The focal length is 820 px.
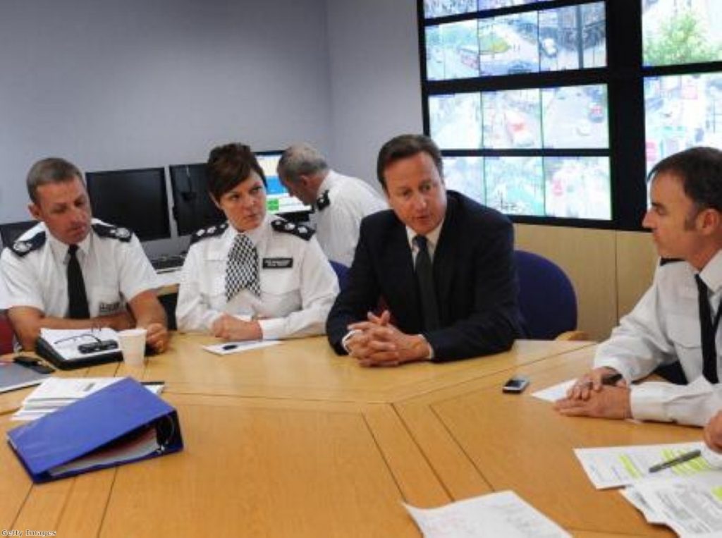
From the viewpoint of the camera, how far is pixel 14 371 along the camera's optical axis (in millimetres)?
2584

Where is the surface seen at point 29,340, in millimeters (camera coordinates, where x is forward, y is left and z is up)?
(2959, 1194, -259)

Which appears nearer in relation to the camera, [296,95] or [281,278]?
[281,278]

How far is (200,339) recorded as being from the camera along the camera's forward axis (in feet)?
9.53

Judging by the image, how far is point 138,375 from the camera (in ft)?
8.24

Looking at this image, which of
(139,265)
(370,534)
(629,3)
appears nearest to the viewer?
(370,534)

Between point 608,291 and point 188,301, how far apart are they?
8.07ft

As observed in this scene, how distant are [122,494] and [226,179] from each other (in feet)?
4.91

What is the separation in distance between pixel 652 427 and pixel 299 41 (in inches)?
192

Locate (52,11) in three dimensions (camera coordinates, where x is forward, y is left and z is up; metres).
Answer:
(5.03, 1.89, 1.58)

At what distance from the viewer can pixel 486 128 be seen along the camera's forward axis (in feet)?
17.1

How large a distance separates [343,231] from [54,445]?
2.67 m

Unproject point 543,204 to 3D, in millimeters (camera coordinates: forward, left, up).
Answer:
(4945, -1103, 391)

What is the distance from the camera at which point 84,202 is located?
308 cm

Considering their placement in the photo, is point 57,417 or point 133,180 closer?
point 57,417

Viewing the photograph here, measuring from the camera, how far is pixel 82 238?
3125 mm

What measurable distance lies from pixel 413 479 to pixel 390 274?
1.21m

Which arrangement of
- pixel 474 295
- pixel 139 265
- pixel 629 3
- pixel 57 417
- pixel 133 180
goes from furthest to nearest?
pixel 133 180
pixel 629 3
pixel 139 265
pixel 474 295
pixel 57 417

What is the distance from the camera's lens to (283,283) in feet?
9.90

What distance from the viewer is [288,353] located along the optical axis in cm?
264

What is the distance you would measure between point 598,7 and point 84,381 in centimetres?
342

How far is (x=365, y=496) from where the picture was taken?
1.57 meters

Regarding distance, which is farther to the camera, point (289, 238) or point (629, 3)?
point (629, 3)
